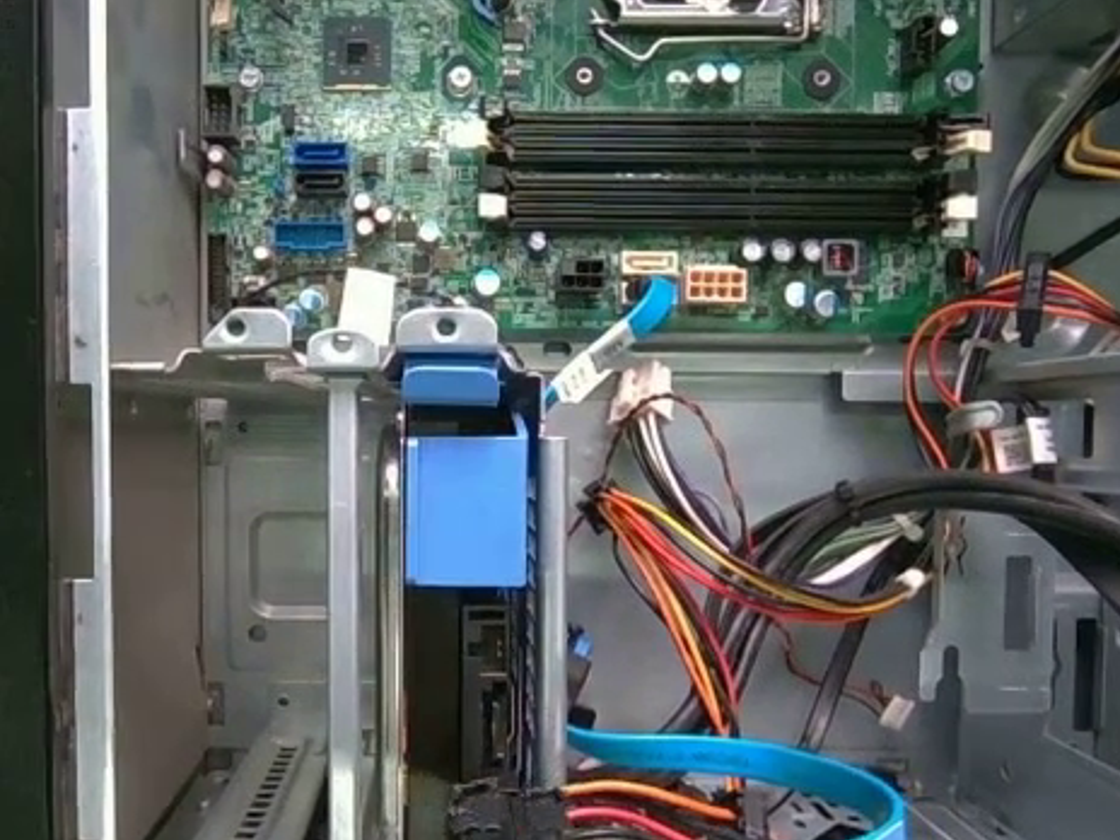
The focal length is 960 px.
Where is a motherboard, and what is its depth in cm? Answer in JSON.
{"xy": [527, 97], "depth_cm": 30.5}
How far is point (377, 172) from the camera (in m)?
0.304
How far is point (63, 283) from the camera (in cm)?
15.6
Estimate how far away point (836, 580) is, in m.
0.302
